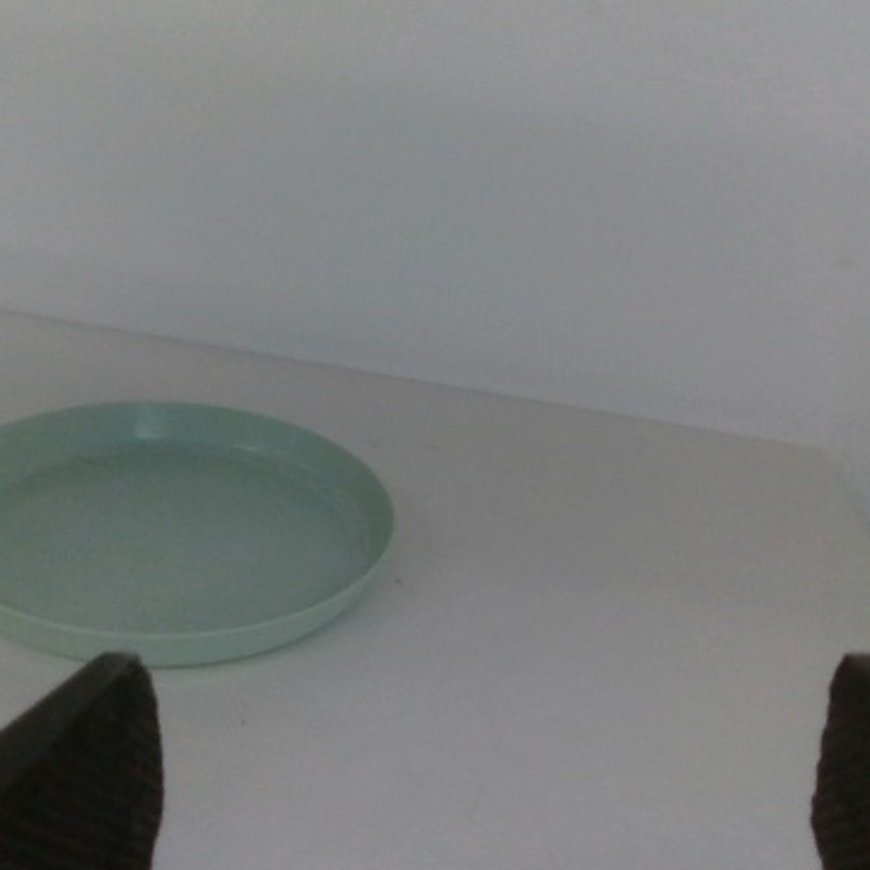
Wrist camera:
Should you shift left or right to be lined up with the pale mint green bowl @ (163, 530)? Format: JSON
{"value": "left"}
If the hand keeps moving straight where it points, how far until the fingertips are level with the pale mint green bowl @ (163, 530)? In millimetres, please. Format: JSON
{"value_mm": 311}
